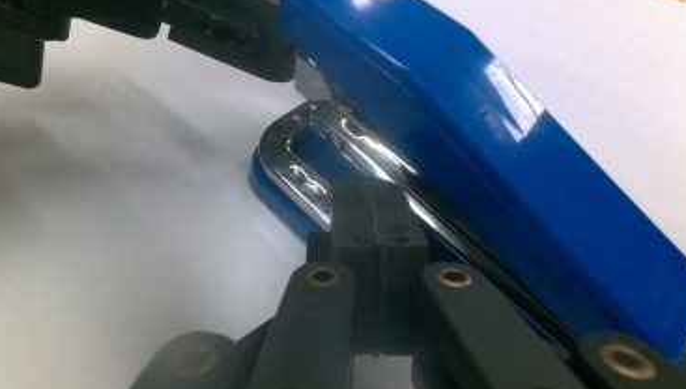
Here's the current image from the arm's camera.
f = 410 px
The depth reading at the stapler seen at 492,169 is 8.1 cm.
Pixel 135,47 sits 17.7 cm from the camera.
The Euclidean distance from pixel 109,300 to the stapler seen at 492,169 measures 10.5 cm.
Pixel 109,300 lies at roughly 11.1 cm from the camera.
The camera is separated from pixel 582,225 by 8.0 cm.
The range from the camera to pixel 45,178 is 13.5 cm.
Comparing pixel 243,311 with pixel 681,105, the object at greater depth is pixel 681,105.
